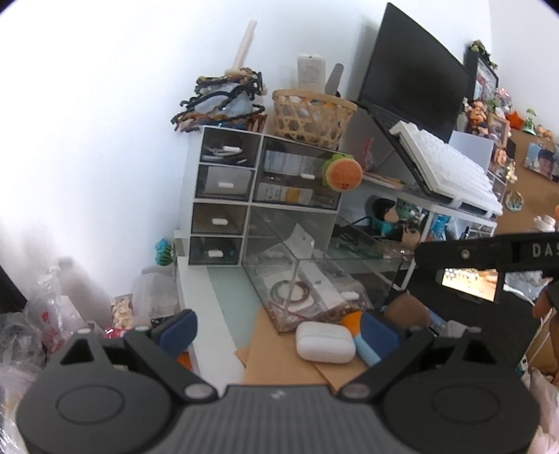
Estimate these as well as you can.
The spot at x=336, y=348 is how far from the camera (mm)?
~220 millimetres
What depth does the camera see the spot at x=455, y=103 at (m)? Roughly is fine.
~0.55 metres
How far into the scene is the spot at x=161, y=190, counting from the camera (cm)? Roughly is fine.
~43 centimetres
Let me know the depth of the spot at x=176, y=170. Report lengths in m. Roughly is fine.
~0.43 metres
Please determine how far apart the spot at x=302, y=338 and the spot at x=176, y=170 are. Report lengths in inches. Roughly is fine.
~14 inches
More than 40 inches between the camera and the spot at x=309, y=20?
No
